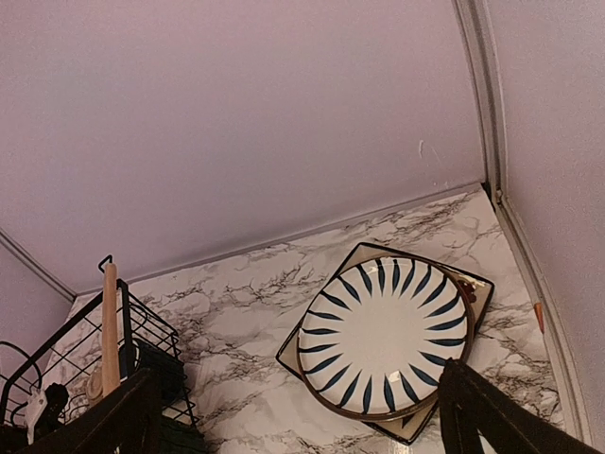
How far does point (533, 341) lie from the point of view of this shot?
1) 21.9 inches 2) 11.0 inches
2

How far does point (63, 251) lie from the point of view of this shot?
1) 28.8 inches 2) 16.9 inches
1

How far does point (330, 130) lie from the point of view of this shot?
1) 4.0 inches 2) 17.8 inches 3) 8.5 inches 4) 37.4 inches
2

